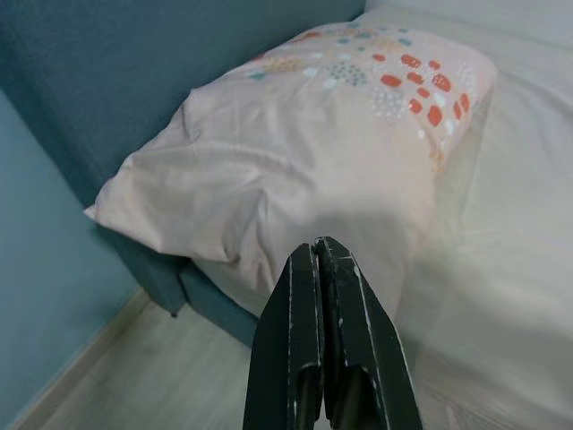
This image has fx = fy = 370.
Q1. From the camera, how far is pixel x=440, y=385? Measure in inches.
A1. around 16.1 inches

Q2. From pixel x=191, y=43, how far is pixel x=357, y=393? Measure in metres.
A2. around 0.461 metres

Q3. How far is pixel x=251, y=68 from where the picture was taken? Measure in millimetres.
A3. around 508 millimetres

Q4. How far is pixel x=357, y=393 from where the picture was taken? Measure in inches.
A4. around 2.6 inches

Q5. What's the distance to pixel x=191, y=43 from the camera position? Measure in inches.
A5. around 17.3 inches

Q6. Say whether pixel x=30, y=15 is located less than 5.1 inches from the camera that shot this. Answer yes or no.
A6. no

